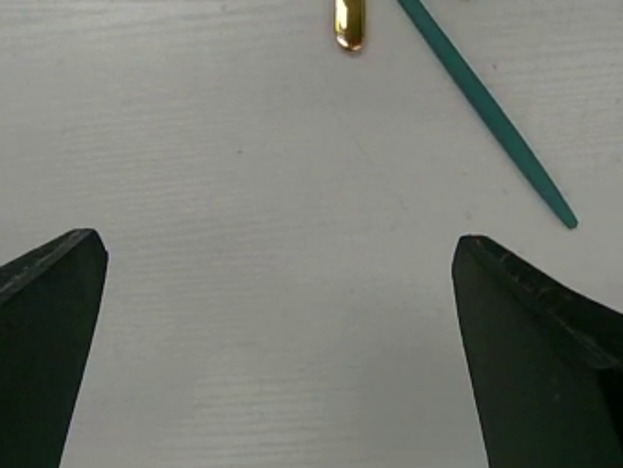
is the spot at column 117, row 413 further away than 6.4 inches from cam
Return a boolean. true
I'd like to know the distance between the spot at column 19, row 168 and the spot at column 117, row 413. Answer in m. My estimate is 0.104 metres.
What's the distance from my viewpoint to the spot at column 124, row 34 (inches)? Its depth is about 10.7 inches.
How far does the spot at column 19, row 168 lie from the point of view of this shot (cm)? Somewhere near 27.7 centimetres.
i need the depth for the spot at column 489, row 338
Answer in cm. Roughly 12.7 centimetres from the viewpoint.
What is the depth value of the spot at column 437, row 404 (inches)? I'd estimate 11.7 inches.
